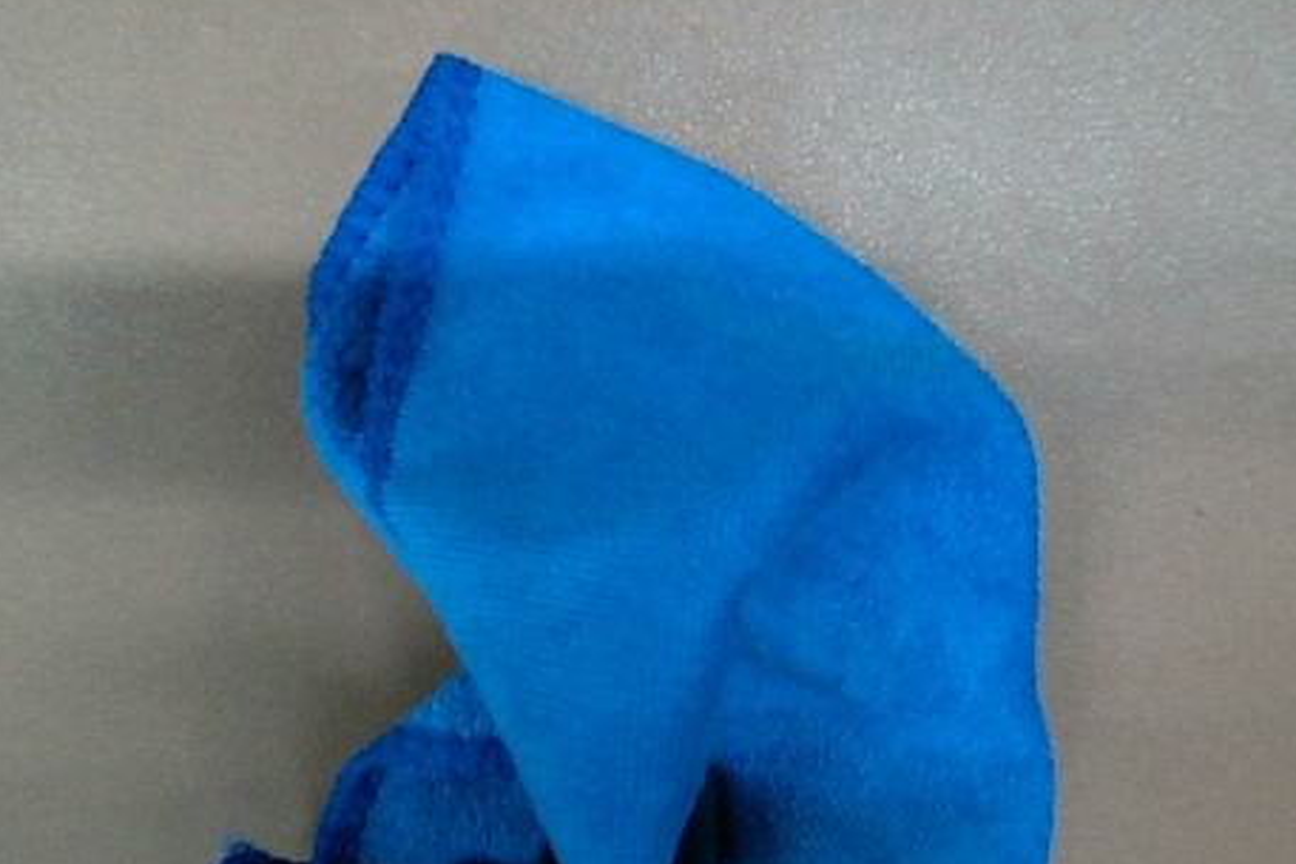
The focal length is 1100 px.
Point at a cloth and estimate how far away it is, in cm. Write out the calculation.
Position in the image: (709, 504)
Edges: (355, 504), (1036, 618)
Size in pixels = √((1036 - 355)² + (618 - 504)²) = 690 px
Physical size ≈ 8.6 cm
Distance = focal length · physical size / size in pixels = 1100 · 8.6 / 690 = 13.7 cm
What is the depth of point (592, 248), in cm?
13.5
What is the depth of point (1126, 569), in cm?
16.3
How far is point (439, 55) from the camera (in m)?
0.143
